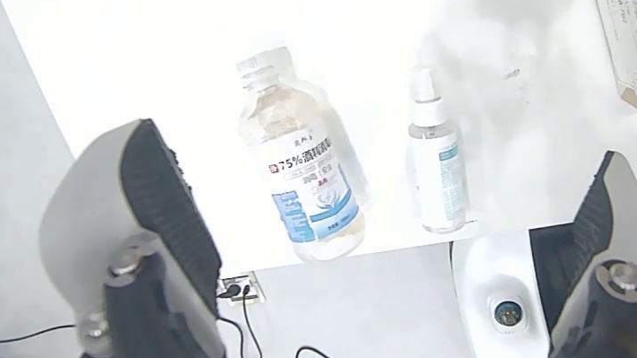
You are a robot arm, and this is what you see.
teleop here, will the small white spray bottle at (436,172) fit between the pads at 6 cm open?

Yes

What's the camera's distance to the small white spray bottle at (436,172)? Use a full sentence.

The distance between the lens and the small white spray bottle at (436,172) is 34.8 cm.

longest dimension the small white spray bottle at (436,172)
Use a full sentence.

Measured end to end, the small white spray bottle at (436,172) is approximately 13.9 cm.

